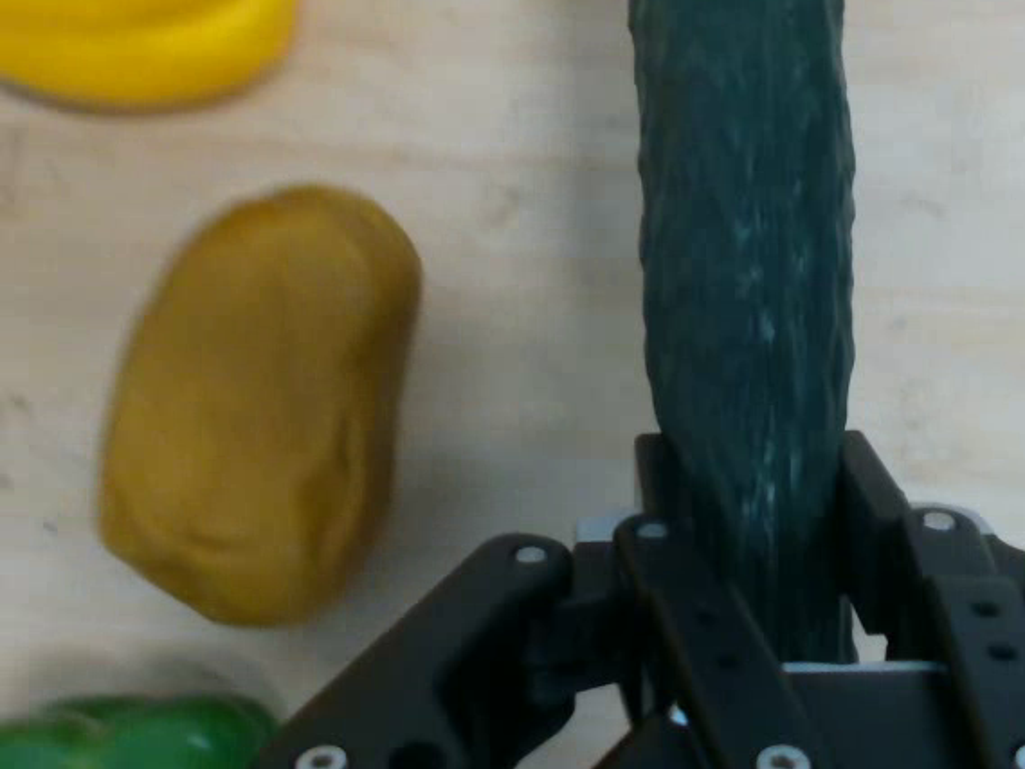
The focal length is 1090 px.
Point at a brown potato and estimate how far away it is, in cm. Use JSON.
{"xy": [253, 398], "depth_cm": 21.8}
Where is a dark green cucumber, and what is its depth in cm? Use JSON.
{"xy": [743, 301], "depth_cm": 17.2}
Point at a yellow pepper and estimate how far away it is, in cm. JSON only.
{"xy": [155, 13], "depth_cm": 23.6}
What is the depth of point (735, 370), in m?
0.172
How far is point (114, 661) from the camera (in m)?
0.259
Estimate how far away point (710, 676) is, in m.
0.108
